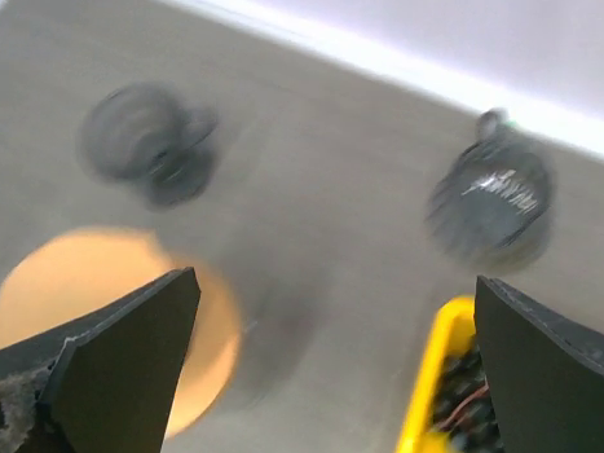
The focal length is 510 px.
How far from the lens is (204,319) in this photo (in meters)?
0.311

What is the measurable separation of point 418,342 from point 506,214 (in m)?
0.140

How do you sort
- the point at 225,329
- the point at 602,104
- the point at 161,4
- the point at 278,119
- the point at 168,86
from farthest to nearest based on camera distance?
the point at 161,4, the point at 168,86, the point at 278,119, the point at 602,104, the point at 225,329

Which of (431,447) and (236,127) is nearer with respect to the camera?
(431,447)

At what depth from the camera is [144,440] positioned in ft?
0.384

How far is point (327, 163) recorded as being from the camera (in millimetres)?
523

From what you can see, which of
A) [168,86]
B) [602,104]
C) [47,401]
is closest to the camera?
[47,401]

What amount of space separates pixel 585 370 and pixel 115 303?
0.099m

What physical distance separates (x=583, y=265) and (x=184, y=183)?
397 millimetres

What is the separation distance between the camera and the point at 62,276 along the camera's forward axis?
0.289 m

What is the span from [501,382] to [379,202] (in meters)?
0.381

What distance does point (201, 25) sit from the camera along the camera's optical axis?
628 mm

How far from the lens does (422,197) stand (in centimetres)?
48.8

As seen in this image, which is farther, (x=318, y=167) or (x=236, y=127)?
(x=236, y=127)

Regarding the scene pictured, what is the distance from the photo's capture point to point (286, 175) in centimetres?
52.9

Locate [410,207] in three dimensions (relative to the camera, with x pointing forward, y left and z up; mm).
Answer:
(487, -106, 18)

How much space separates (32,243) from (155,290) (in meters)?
0.508

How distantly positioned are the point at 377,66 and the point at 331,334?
0.964 feet

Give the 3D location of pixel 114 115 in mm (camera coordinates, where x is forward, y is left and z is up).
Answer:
(527, 189, 112)

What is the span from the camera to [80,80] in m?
0.637

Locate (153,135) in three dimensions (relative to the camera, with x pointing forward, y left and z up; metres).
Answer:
(0.538, 0.154, 0.095)

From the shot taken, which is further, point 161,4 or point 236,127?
point 161,4

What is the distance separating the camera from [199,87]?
1.948 feet
